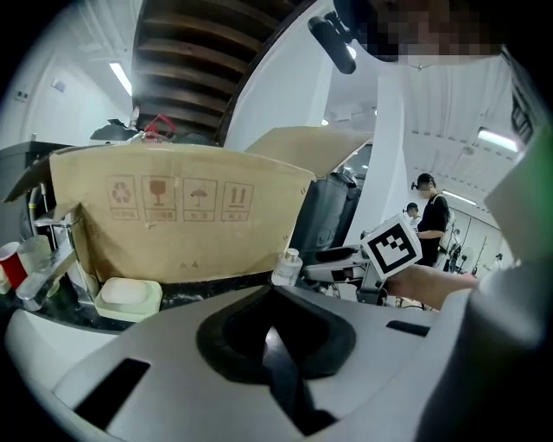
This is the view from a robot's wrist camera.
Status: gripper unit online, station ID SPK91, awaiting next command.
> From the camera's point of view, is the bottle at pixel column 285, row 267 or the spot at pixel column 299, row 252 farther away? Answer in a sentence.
Comparing the spot at pixel column 299, row 252 with the bottle at pixel column 285, row 267, the object at greater depth is the spot at pixel column 299, row 252.
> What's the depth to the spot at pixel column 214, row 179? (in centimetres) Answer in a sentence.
Along the camera's viewing axis, the spot at pixel column 214, row 179 is 18.0 centimeters out.
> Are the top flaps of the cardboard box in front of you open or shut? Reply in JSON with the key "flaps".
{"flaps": "open"}
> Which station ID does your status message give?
Station ID SPK91
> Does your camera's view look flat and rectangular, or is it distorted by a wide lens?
The view is distorted by a wide fisheye lens, with curved lines and dark corners.
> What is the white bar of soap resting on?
The white bar of soap is resting on a pale green soap dish.
